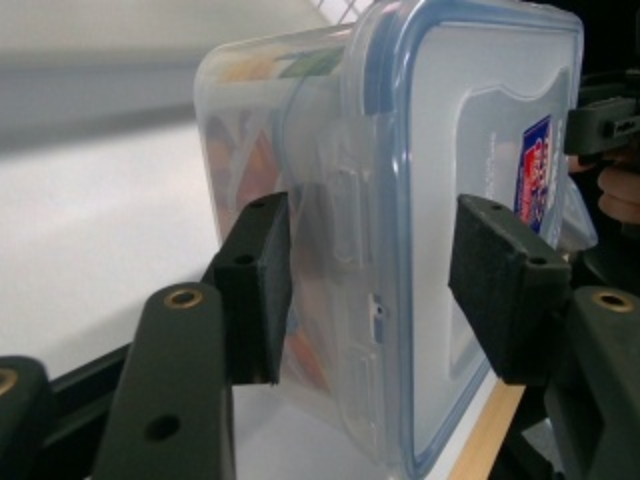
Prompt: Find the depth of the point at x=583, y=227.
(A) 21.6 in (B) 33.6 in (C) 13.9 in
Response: (C) 13.9 in

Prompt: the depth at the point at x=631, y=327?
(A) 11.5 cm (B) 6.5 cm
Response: (B) 6.5 cm

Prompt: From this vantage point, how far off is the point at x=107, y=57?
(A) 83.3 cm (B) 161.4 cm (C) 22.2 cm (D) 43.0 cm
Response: (C) 22.2 cm

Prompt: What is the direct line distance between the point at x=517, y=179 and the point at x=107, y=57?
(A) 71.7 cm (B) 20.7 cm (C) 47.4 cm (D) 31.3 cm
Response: (B) 20.7 cm

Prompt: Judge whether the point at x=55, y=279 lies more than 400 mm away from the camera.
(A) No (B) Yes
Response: (A) No

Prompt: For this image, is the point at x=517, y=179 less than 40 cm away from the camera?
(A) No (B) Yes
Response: (B) Yes

